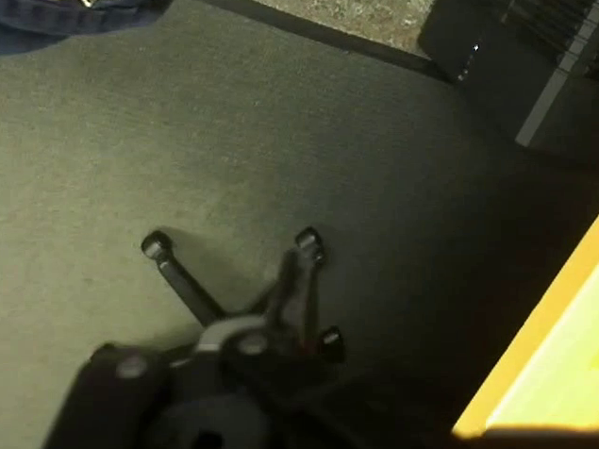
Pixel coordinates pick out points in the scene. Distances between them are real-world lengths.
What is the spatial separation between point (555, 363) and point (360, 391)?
808mm

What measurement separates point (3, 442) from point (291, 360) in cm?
187.3

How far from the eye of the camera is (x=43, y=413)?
175.3 cm

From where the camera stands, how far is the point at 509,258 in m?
1.81

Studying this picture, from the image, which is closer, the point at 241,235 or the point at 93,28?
the point at 93,28

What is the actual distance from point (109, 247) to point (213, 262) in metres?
0.23

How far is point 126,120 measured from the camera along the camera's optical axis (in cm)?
137.0

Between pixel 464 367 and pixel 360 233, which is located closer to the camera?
pixel 360 233

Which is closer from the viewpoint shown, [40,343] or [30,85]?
[30,85]

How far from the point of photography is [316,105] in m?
1.44

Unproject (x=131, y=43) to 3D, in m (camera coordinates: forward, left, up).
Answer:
(1.290, 0.306, 0.333)

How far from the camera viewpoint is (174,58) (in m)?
1.32

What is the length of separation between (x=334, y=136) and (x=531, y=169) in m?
0.53

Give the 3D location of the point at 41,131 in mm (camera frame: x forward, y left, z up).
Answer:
(1346, 481, 176)

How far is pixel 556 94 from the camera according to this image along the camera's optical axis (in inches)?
40.14

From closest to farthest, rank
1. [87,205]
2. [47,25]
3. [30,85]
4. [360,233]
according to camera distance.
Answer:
[47,25] → [30,85] → [87,205] → [360,233]

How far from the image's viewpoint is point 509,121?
3.573 ft

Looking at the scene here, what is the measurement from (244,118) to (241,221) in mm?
251

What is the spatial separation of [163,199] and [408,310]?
72.7 centimetres

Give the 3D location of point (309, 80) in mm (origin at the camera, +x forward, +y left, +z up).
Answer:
(1409, -22, 296)

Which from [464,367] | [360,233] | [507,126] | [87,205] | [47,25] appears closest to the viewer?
[47,25]

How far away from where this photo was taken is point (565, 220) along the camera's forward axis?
1780 millimetres

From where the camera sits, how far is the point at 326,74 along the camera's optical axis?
55.48 inches
